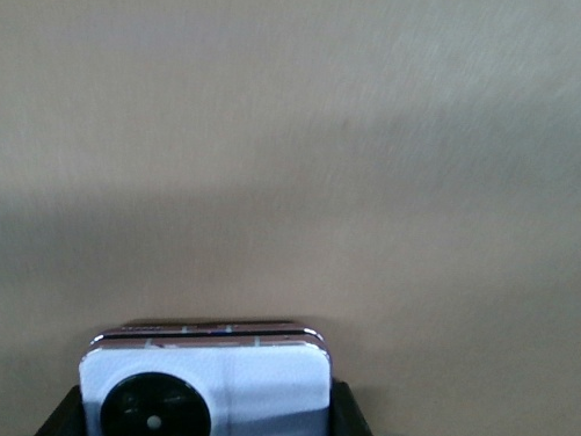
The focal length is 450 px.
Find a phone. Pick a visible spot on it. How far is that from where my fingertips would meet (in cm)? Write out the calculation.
Where the fingertips would meet: pixel (211, 396), depth ~ 16.4 cm
Phone: pixel (208, 416), depth ~ 12.8 cm
Ahead = object depth - fingertip depth = 12.8 - 16.4 = -3.6 cm
Right of the fingertips ~ 0.1 cm
Down from the fingertips ~ -0.7 cm
Straight-line distance = sqrt(ahead**2 + right**2 + down**2) = sqrt((-3.6)**2 + 0.1**2 + (-0.7)**2) = 3.7 cm
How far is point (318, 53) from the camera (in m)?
0.126
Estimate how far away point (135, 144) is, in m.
0.133
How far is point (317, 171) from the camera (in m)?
0.132
